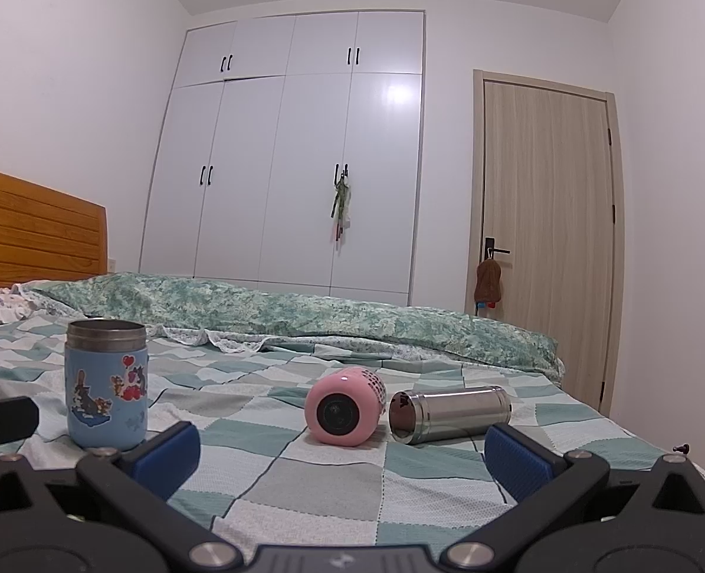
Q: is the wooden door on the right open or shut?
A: Shut
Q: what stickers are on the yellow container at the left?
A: It's blue, not yellow; cartoon character stickers
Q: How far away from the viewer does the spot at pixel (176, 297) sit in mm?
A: 1406 millimeters
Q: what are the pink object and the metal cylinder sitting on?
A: They're on a bed with a checked green, grey and white cover.
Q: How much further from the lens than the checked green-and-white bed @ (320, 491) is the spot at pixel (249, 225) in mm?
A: 2233 millimeters
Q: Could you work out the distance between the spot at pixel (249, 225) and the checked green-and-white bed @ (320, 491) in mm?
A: 2365 millimeters
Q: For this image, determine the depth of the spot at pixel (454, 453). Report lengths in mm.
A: 425 millimeters
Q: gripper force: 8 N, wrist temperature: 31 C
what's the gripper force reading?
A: 8 N
